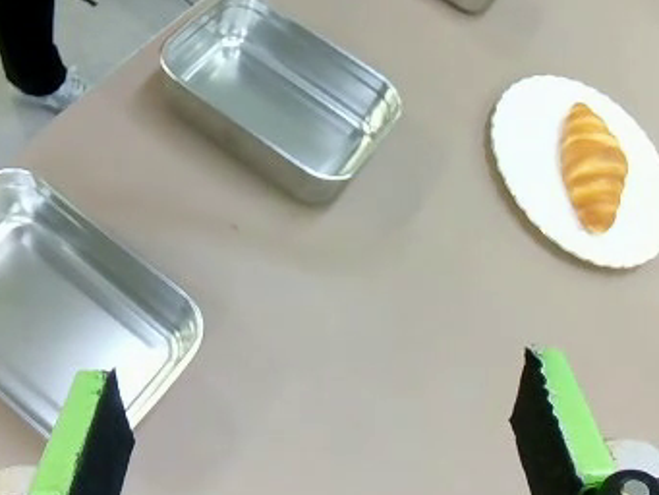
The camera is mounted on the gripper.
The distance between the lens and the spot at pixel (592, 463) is 0.108m.
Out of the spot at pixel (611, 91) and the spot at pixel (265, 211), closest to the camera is the spot at pixel (265, 211).
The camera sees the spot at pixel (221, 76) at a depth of 0.590m.
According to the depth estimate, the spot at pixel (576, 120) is 0.676m from the camera.
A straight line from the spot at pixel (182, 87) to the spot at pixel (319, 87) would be 0.133m long.
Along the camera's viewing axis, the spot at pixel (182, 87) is 0.516m out.
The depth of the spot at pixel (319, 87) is 0.597m.
